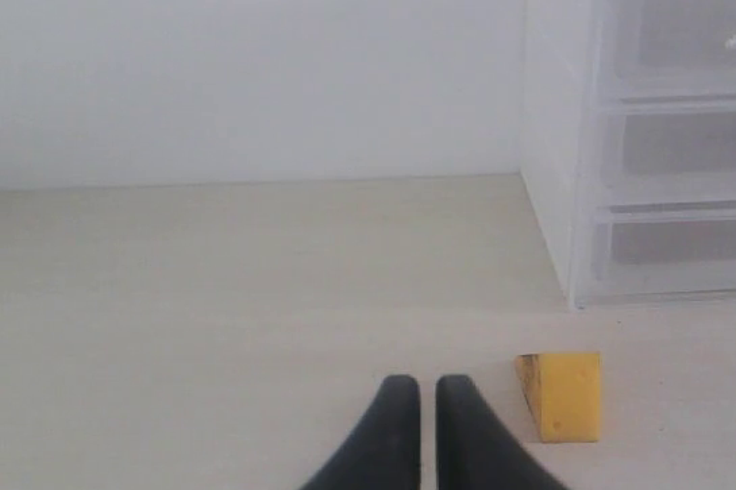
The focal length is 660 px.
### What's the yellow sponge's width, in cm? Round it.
About 4 cm

